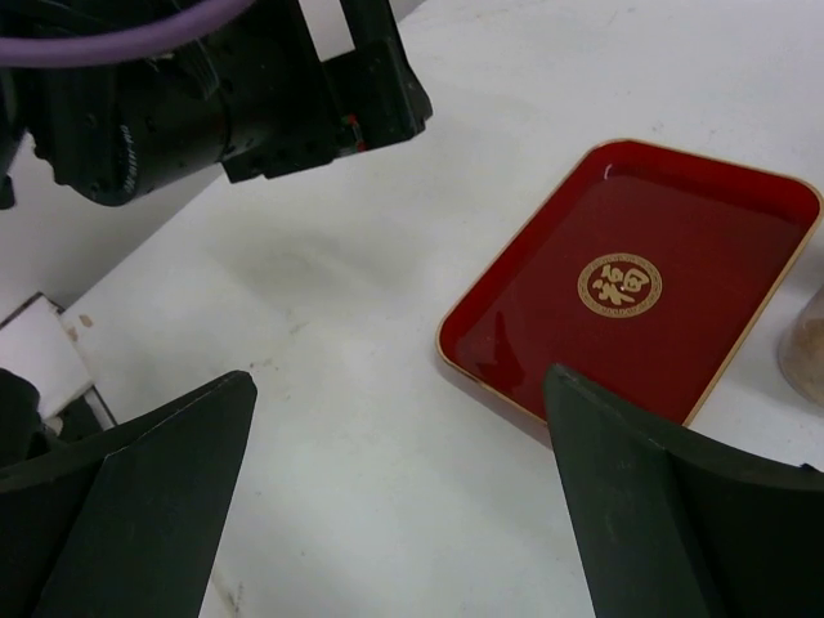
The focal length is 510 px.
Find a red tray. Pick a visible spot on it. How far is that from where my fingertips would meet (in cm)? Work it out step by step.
Where the fingertips would meet: pixel (397, 379), depth ≈ 14.9 cm
Red tray: pixel (639, 277), depth ≈ 35.4 cm
Forward = object depth − fingertip depth = 35.4 − 14.9 = 20.5 cm
Right of the fingertips ≈ 16.3 cm
Down from the fingertips ≈ -4.5 cm
Straight-line distance = √(forward² + right² + down²) = √(20.5² + 16.3² + (-4.5)²) = 26.6 cm
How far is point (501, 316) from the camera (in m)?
0.373
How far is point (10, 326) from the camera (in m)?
0.579
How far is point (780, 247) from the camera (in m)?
0.331
